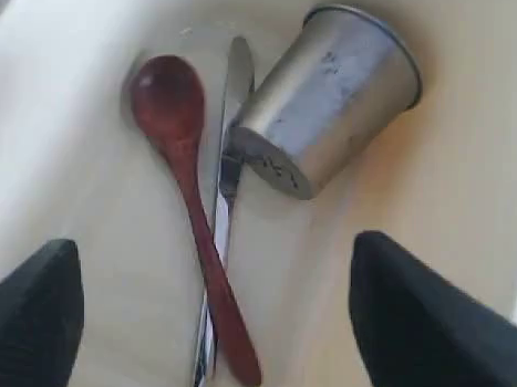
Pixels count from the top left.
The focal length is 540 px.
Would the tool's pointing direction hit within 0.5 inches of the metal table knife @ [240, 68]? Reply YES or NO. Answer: NO.
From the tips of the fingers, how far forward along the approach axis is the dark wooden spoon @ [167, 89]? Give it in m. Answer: 0.193 metres.
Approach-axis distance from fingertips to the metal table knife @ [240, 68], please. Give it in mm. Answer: 222 millimetres.
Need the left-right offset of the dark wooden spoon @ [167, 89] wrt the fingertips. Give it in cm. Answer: Left: 2.2 centimetres.
